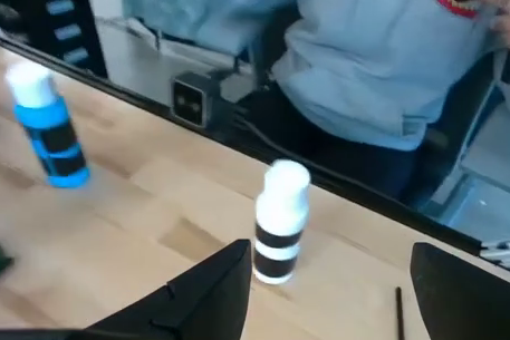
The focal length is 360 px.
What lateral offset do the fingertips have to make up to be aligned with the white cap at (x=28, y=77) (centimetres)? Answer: left: 20
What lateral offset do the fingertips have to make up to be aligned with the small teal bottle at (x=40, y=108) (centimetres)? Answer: left: 20
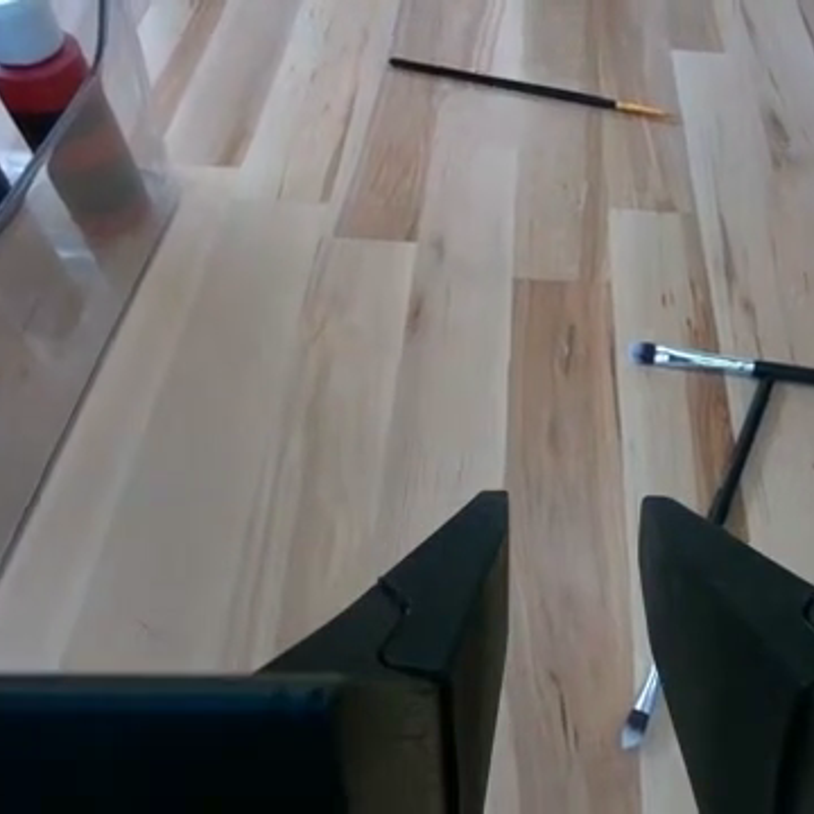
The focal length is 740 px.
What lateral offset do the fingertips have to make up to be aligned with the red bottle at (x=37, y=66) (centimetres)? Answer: left: 18
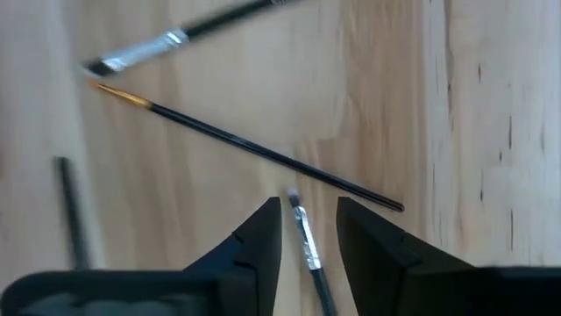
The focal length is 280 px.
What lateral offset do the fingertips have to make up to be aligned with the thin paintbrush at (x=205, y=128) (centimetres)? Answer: left: 5
